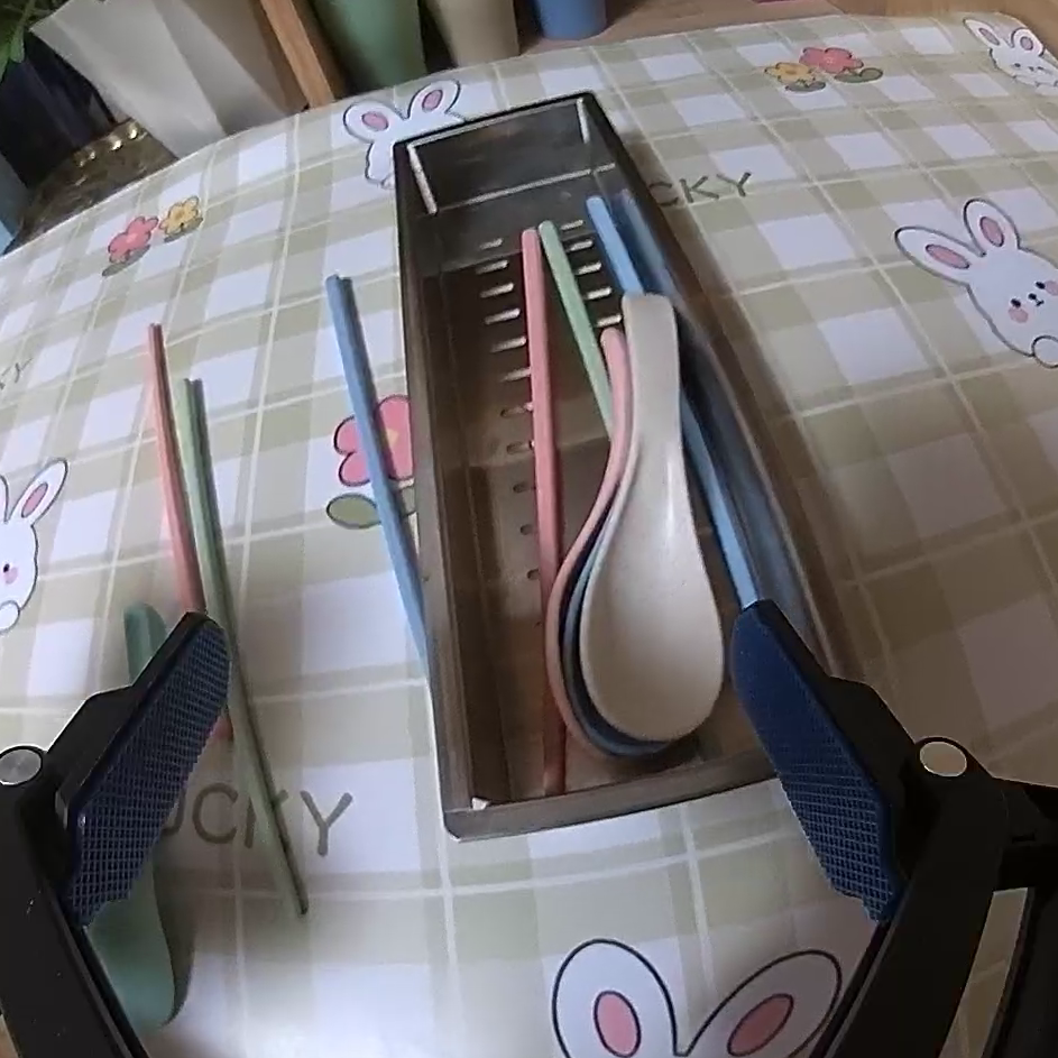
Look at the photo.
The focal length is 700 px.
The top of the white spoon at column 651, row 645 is 3.1 centimetres above the table.
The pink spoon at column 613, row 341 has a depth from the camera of 22.6 centimetres.
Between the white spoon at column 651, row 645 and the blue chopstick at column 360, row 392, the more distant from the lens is the blue chopstick.
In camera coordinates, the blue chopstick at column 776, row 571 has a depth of 16.1 centimetres.
